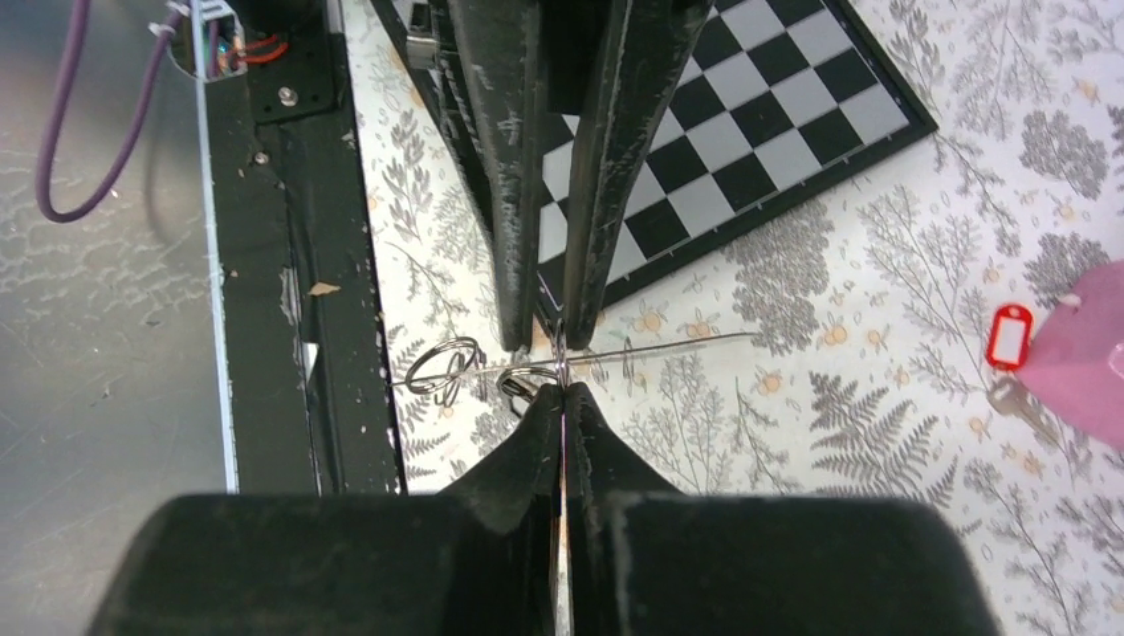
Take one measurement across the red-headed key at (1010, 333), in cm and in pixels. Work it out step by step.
Physical span: about 4.9 cm
Edge pixels: (1003, 369), (1017, 303)
Apparent span = sqrt((1017 - 1003)^2 + (369 - 303)^2) = 67 px
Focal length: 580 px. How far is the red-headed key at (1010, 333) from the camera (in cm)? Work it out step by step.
Depth = focal length * physical span / apparent span = 580 * 4.9 / 67 = 42.4 cm
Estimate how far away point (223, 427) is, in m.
0.43
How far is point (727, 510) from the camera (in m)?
0.03
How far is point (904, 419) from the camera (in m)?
0.39
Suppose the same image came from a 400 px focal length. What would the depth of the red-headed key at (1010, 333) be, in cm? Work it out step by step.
Depth = focal length * physical span / apparent span = 400 * 4.9 / 67 = 29.3 cm
